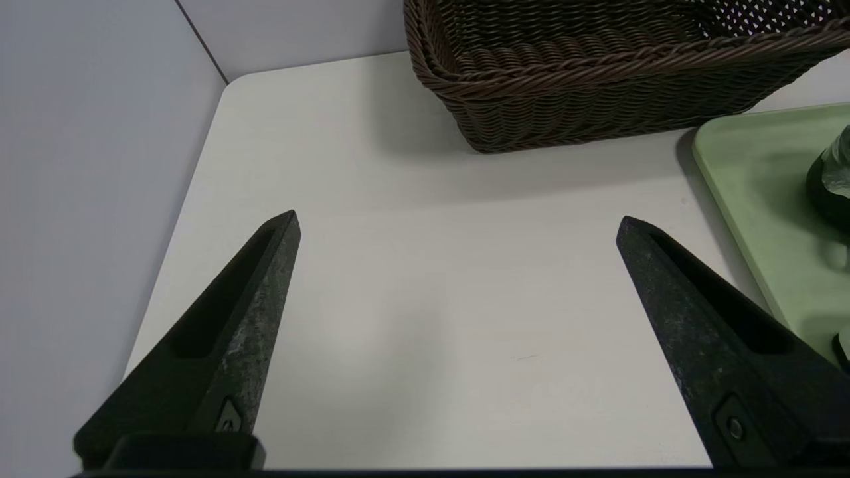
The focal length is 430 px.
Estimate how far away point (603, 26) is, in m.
0.414
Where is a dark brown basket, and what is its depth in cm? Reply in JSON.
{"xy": [553, 72], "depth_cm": 25.8}
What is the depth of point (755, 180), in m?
0.308
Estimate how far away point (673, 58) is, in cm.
24.9
